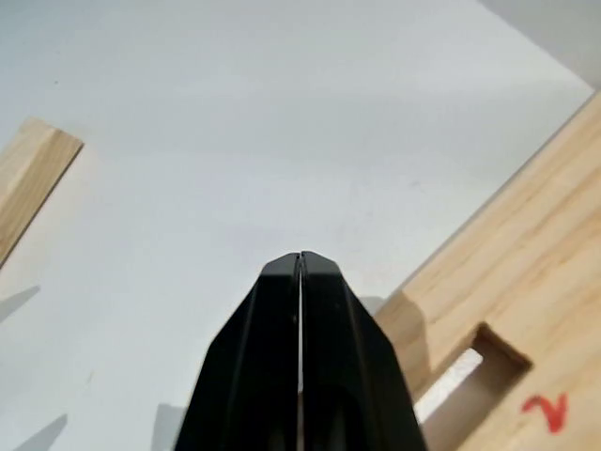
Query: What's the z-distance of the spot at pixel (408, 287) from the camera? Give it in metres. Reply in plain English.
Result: The camera is separated from the spot at pixel (408, 287) by 0.100 metres.
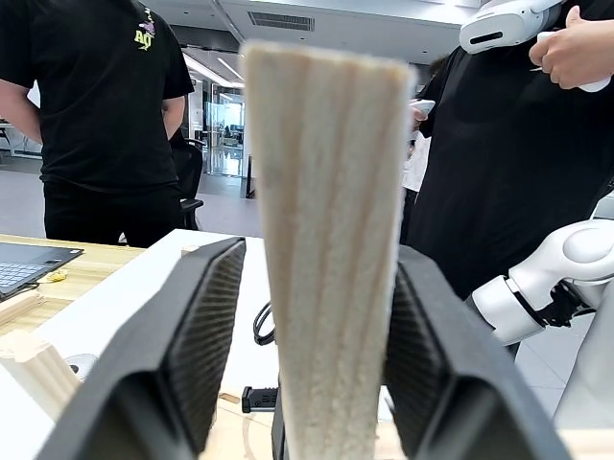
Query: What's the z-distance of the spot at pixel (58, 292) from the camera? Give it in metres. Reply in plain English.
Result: The camera is separated from the spot at pixel (58, 292) by 0.609 metres.
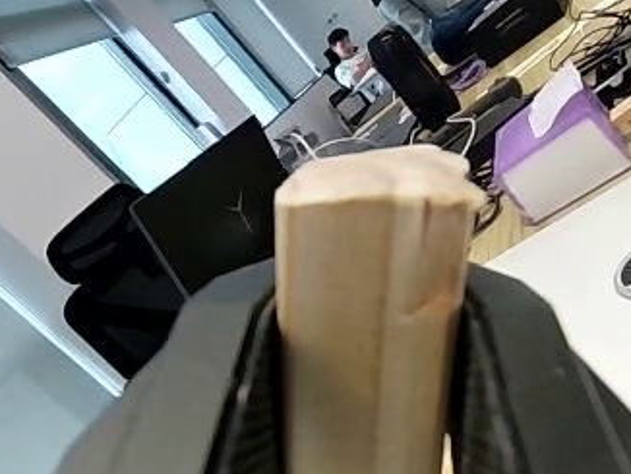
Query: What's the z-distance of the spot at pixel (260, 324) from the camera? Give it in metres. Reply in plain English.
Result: The camera is separated from the spot at pixel (260, 324) by 0.077 metres.
